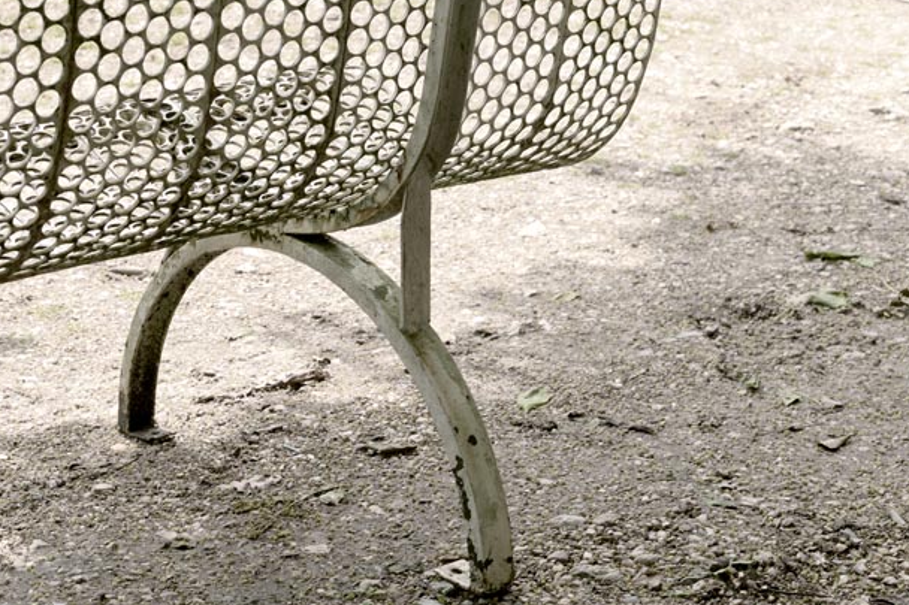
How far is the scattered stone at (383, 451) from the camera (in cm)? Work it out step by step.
Edges: (357, 449), (417, 450)
Physical size ≈ 11.4 cm
Apparent size = √((417 - 357)² + (450 - 449)²) = 60 px
Focal length ≈ 1540 px
Depth = focal length · physical size / apparent size = 1540 · 11.4 / 60 = 292.6 cm
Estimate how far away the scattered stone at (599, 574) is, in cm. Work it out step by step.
Edges: (571, 571), (621, 576)
Physical size ≈ 8.0 cm
Apparent size = √((621 - 571)² + (576 - 571)²) = 50 px
Depth = focal length · physical size / apparent size = 1540 · 8.0 / 50 = 246.4 cm
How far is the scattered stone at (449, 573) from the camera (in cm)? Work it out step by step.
Edges: (432, 573), (471, 573)
Physical size ≈ 6.3 cm
Apparent size = 471 - 432 = 39 px
Depth = focal length · physical size / apparent size = 1540 · 6.3 / 39 = 248.8 cm
